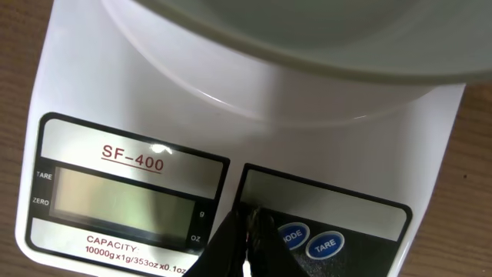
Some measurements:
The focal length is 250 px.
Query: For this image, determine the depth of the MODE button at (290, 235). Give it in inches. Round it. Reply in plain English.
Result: The MODE button at (290, 235) sits 4 in from the camera.
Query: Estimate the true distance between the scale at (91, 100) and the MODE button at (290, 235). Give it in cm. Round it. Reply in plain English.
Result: Straight-line distance, the scale at (91, 100) to the MODE button at (290, 235): 9 cm.
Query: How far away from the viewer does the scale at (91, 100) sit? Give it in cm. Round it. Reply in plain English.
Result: The scale at (91, 100) has a depth from the camera of 9 cm.
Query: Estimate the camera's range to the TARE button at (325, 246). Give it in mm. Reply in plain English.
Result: Looking through the camera, the TARE button at (325, 246) is about 97 mm away.
